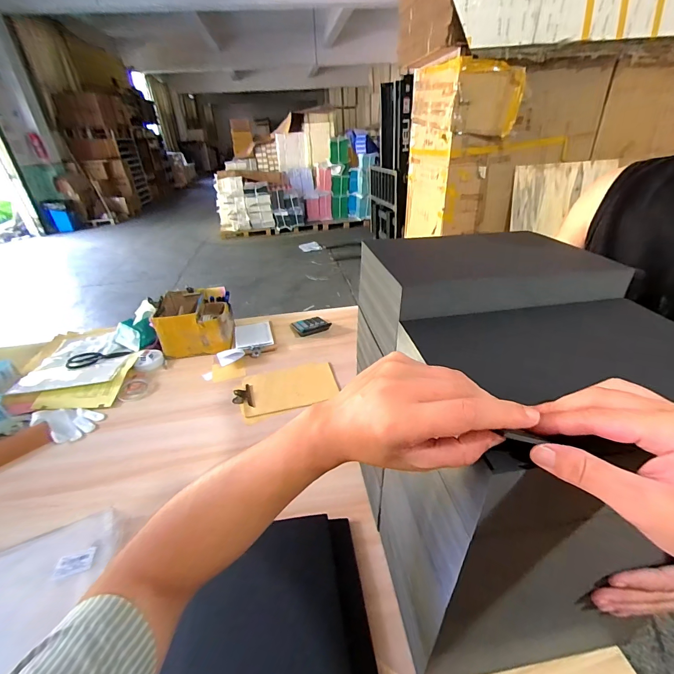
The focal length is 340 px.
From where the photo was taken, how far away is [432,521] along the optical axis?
0.346 metres

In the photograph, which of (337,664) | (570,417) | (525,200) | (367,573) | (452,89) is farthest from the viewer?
(525,200)

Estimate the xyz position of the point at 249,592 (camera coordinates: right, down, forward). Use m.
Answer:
(-0.131, 0.381, 0.511)

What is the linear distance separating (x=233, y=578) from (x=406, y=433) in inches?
19.08

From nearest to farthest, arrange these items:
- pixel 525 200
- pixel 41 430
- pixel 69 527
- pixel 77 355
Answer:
pixel 69 527, pixel 41 430, pixel 77 355, pixel 525 200

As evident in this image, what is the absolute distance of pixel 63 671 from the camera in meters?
0.229

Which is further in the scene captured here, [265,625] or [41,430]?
[41,430]

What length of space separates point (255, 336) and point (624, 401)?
103.8 centimetres

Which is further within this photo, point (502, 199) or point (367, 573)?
point (502, 199)

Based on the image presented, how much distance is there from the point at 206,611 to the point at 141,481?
0.374 m

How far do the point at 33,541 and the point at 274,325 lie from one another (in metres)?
0.790

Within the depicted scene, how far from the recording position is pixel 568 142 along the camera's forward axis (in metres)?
2.232

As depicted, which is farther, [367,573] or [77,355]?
[77,355]

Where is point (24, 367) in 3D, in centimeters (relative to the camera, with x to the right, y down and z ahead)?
(-96.8, 9.6, 106.1)

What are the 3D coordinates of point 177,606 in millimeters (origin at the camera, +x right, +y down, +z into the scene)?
(-138, 233, 296)

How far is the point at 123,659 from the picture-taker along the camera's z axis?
9.60 inches

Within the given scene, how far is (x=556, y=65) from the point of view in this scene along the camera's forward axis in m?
1.965

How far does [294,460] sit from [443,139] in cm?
251.2

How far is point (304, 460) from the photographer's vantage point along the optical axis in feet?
0.882

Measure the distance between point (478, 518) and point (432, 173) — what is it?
2.556 meters

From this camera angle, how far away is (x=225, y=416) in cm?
87.7

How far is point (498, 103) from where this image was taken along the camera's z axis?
6.709ft

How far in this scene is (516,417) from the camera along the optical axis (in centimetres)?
20.0
